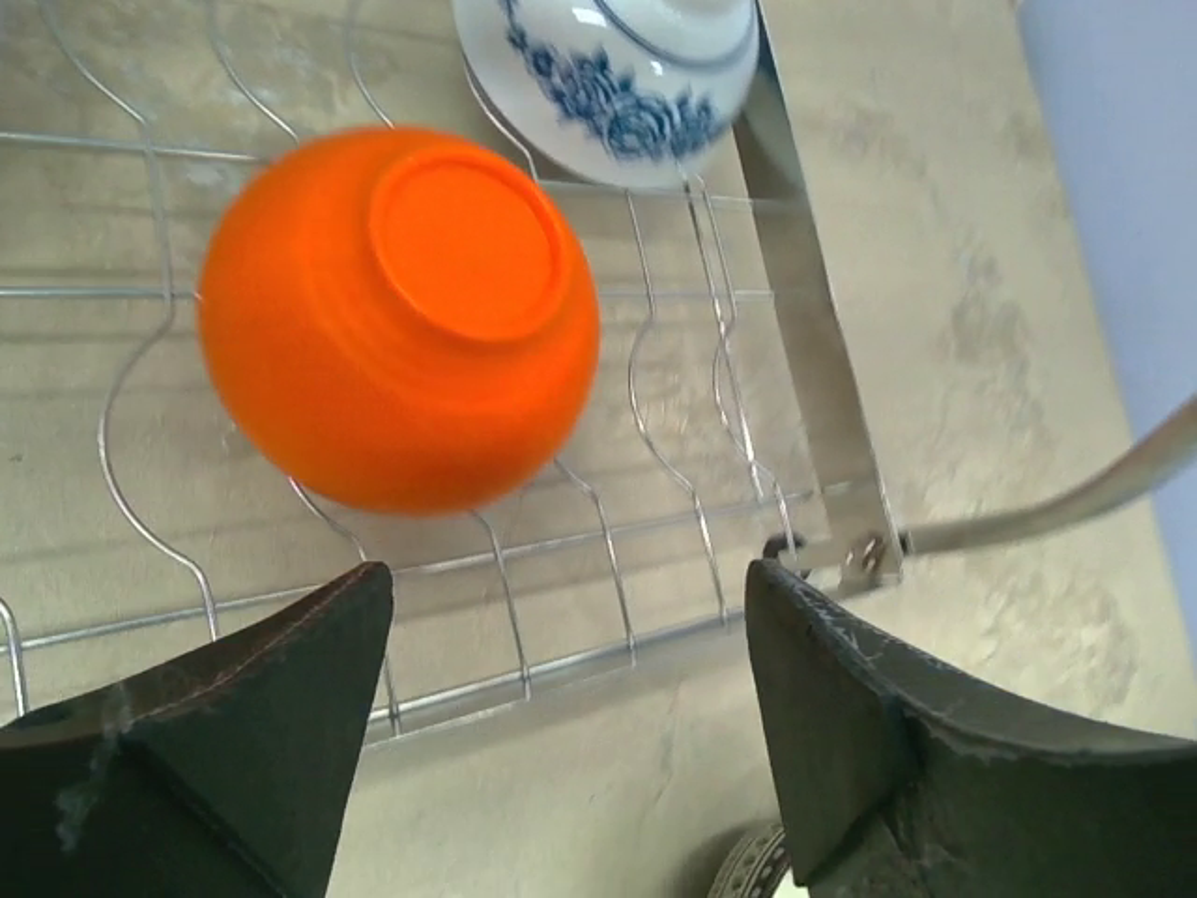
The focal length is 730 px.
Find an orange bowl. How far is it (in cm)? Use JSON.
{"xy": [401, 307], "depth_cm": 15.8}
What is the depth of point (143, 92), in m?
0.237
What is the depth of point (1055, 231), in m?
0.524
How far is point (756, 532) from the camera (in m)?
0.328
